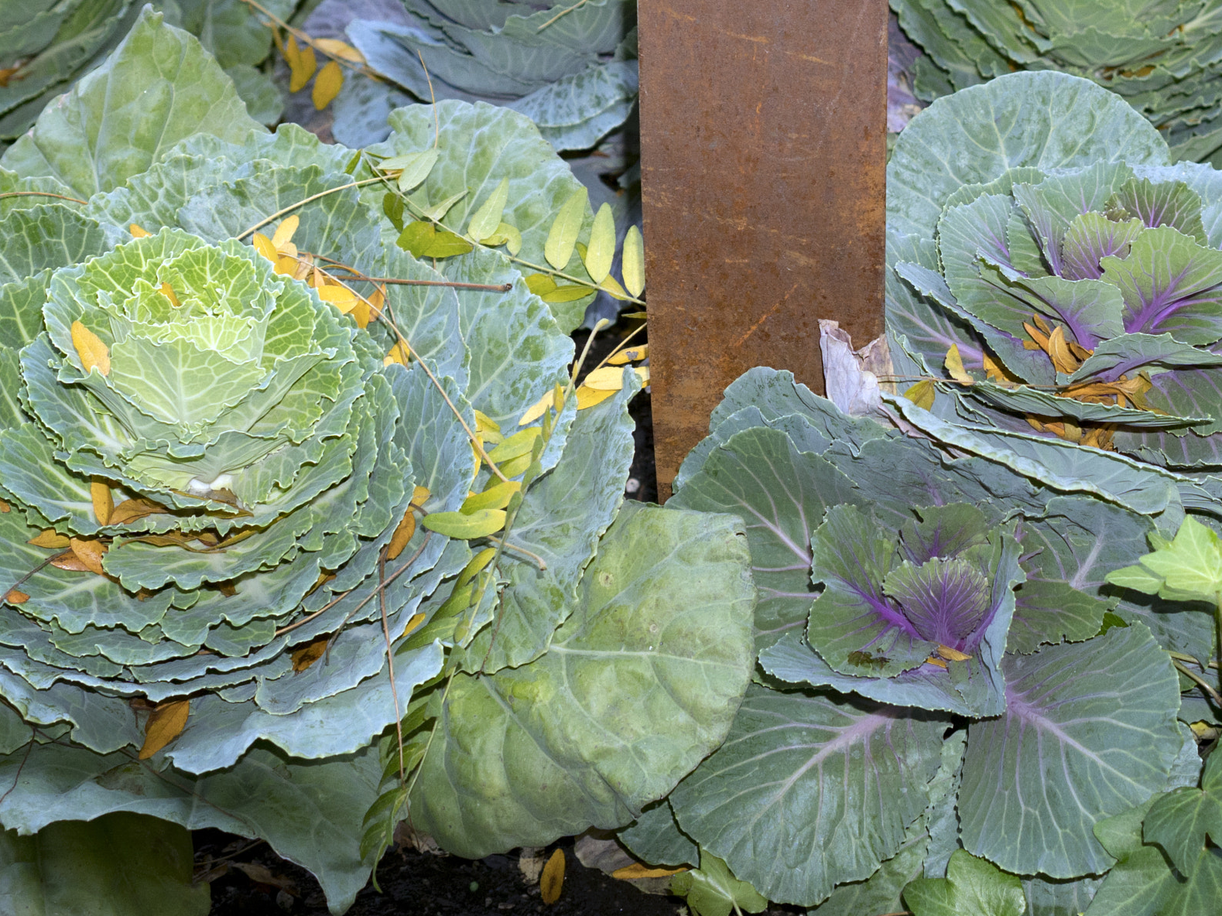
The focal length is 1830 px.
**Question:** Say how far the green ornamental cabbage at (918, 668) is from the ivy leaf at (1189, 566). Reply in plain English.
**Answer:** Taking depth into account, the green ornamental cabbage at (918, 668) and the ivy leaf at (1189, 566) are 5.6 inches apart.

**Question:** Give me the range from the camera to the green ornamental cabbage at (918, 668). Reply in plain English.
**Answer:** The distance from the camera to the green ornamental cabbage at (918, 668) is 33.3 inches.

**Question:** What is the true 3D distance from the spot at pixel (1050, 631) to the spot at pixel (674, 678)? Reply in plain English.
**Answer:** Between the spot at pixel (1050, 631) and the spot at pixel (674, 678), the distance is 7.1 inches.

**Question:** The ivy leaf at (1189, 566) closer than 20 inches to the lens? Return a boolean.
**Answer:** false

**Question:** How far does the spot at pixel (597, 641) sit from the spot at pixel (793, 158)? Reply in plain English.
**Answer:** The segment joining the spot at pixel (793, 158) and the spot at pixel (597, 641) has a length of 9.4 inches.

